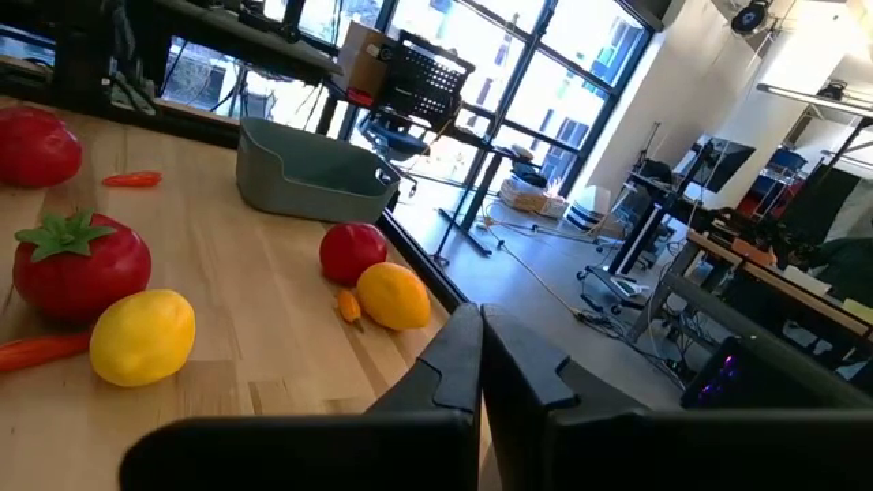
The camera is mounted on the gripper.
<question>Which one's closer to my fingers, the lemon at pixel <143, 329> or the tomato at pixel <83, 258>? Tell me briefly.</question>
<answer>The nearer one: the lemon.</answer>
